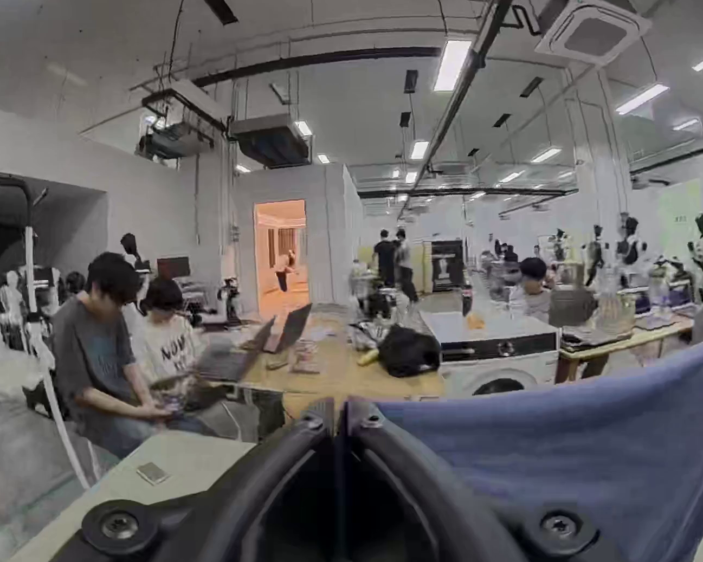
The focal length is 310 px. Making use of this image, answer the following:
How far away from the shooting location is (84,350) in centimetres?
91.5

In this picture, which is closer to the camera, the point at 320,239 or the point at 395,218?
the point at 320,239

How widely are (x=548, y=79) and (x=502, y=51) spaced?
5.515 feet

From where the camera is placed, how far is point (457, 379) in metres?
1.260

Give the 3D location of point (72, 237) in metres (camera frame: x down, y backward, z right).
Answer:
(-0.631, -3.513, -4.405)

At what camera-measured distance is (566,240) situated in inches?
212.76

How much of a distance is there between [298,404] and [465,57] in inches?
147.68

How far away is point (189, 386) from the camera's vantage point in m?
1.461

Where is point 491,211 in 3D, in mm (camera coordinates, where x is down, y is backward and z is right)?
(-1802, -7567, 3757)

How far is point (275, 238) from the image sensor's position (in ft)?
20.465

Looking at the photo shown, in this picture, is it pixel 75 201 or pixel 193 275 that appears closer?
pixel 75 201

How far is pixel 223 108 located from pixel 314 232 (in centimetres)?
300.7

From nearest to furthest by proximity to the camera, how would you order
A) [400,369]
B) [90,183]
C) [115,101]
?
[400,369] < [90,183] < [115,101]

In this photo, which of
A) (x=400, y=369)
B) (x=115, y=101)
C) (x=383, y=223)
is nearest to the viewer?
(x=400, y=369)

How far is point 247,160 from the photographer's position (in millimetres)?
6050

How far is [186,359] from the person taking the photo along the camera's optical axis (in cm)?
166.1

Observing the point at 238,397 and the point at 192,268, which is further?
the point at 192,268

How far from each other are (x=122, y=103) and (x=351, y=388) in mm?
6671

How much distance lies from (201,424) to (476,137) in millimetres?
9056

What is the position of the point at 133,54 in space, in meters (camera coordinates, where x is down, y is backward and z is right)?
(-4.200, -3.703, -4.045)

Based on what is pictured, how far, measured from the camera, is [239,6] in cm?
333.9

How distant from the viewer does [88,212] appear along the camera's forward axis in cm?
351.4

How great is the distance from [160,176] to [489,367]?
588.9 cm
